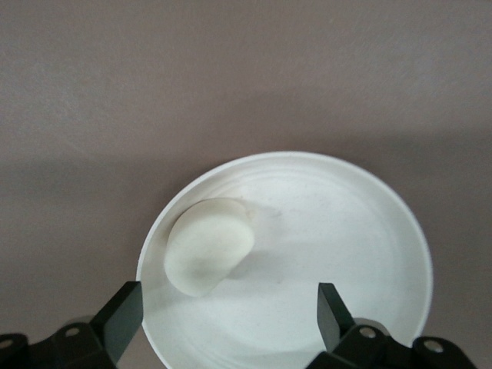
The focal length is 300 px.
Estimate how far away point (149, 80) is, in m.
0.194
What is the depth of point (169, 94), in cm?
19.6
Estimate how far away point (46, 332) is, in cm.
23.6
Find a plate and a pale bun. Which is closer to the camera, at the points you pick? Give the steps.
Plate: pixel (337, 231), depth ≈ 21.3 cm
Pale bun: pixel (208, 244), depth ≈ 18.8 cm
Comparison: 18.8 < 21.3
Closer: pale bun
